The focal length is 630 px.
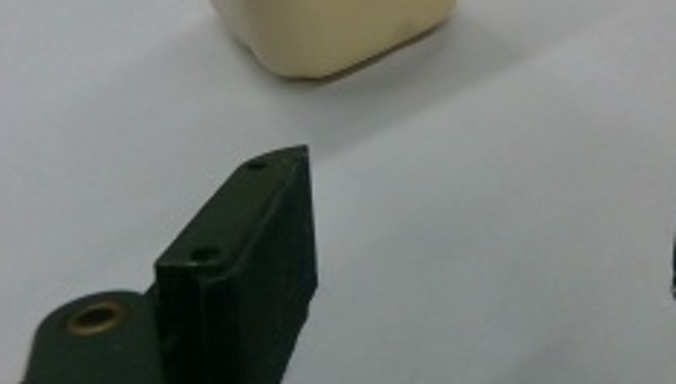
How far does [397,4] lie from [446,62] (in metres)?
0.030

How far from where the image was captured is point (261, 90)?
0.777 ft

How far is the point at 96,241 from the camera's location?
202mm

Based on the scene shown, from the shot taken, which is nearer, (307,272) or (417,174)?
(307,272)

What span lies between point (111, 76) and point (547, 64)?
0.167 m

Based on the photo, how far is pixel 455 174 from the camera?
195 millimetres

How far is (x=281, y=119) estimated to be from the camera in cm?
22.5

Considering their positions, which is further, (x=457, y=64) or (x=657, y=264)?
(x=457, y=64)

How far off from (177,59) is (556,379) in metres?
0.187

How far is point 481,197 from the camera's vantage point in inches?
7.37

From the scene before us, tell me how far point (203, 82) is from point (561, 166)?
137 millimetres

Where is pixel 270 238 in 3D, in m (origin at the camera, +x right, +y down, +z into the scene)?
(-0.008, 0.006, 0.085)

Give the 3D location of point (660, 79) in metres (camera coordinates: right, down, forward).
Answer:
(0.115, -0.040, 0.207)

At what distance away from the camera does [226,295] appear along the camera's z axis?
0.239 feet

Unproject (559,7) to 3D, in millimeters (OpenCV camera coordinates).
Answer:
(91, -76, 243)

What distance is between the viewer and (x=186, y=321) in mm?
75

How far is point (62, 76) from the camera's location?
26.2 centimetres

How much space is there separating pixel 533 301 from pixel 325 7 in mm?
112

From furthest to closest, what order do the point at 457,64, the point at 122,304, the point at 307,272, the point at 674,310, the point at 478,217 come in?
the point at 457,64, the point at 478,217, the point at 674,310, the point at 307,272, the point at 122,304

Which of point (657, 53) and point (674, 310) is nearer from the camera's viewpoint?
point (674, 310)

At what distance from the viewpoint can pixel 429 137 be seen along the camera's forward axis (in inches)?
8.16

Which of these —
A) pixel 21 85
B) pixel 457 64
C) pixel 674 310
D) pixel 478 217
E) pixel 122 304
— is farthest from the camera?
pixel 21 85
